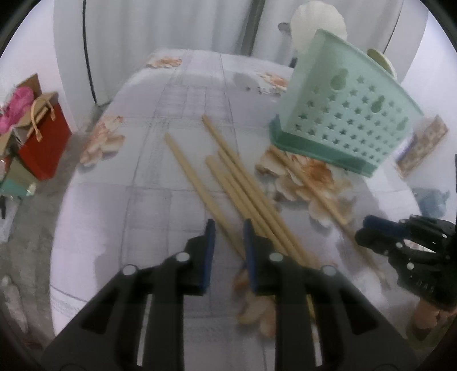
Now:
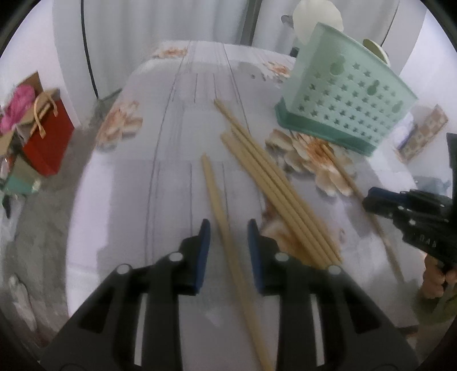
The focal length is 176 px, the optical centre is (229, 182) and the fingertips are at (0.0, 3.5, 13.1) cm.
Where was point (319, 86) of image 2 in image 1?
[318, 102]
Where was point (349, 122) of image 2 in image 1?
[350, 141]
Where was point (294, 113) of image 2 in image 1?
[289, 132]
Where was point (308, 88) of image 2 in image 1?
[305, 104]
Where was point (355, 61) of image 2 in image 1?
[359, 74]
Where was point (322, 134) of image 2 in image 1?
[320, 155]
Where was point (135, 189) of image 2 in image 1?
[111, 217]
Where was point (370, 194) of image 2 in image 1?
[366, 225]
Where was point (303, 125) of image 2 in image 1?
[299, 145]
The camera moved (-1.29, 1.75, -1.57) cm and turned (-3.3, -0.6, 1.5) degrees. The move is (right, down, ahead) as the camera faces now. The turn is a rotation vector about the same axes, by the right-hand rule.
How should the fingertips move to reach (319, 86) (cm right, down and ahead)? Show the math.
Same point in image 1: (318, 102)
Lens distortion: too large to triangulate
Estimated depth ≈ 15.5 cm
Right of the camera ≈ 10.0 cm
Down from the camera ≈ -10.7 cm
From the fingertips = (right, down, depth) - fingertips = (10.0, -10.7, 15.5) - (0.0, 3.5, 13.1) = (10.0, -14.2, 2.4) cm
Would closing now pinch that exact spot? no
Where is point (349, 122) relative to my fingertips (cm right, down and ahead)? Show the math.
Same point in image 1: (350, 141)
Lens distortion: too large to triangulate
Estimated depth ≈ 18.5 cm
Right of the camera ≈ 16.1 cm
Down from the camera ≈ -8.1 cm
From the fingertips = (right, down, depth) - fingertips = (16.1, -8.1, 18.5) - (0.0, 3.5, 13.1) = (16.1, -11.6, 5.4) cm
Would closing now pinch that exact spot? no
